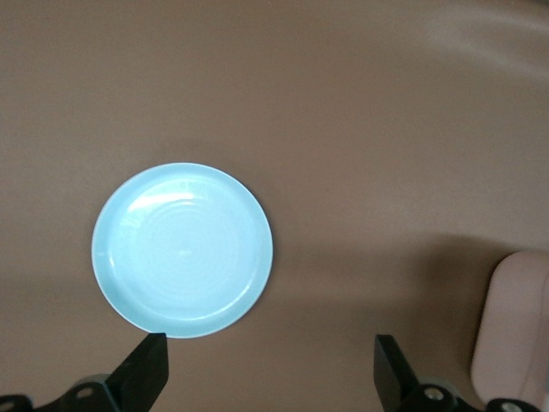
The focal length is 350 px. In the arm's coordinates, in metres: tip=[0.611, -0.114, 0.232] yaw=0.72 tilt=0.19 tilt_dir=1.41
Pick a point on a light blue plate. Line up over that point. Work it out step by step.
Light blue plate: at (182, 235)
Going straight down, the gripper lands at: (254, 284)
Error right in the picture ≈ -0.077 m
Error up in the picture ≈ 0.056 m
Picture right, in the arm's axes = (cos(yaw), sin(yaw)) = (cos(0.72), sin(0.72)) = (0.752, 0.659)
Picture up, in the arm's axes = (-sin(yaw), cos(yaw)) = (-0.659, 0.752)
Move = error right · picture right + error up · picture up = -0.077 · (0.752, 0.659) + 0.056 · (-0.659, 0.752) = (-0.095, -0.009) m
New position = tip + move = (0.611, -0.114) + (-0.095, -0.009) = (0.516, -0.123) m
Length of the move = √((-0.095)² + (-0.009)²) = 0.095 m
Lined up before the move (within 0.02 m)? 0.095 ≥ 0.02, so no
